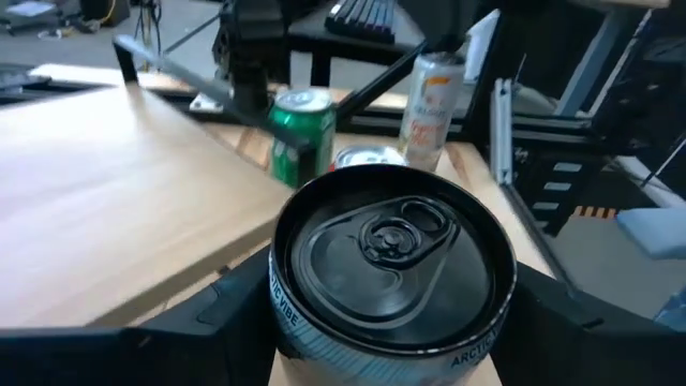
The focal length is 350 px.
**Question:** Find the depth of the spot at (295, 93).
**Answer:** 0.343 m

**Question:** At what distance from the camera does the spot at (268, 277) appear?
**Answer:** 0.081 m

**Question:** Along the optical axis, what's the offset from the spot at (594, 257) to the spot at (645, 169)?
**Answer:** 0.603 m

**Question:** Which one is more in the foreground, the spot at (609, 65) or the spot at (120, 214)?
**Answer:** The spot at (120, 214)

**Question:** the depth at the spot at (378, 318)?
**Answer:** 0.066 m

**Question:** How long would a straight line from the spot at (645, 169) to the spot at (609, 65) be?
**Answer:** 0.766 m

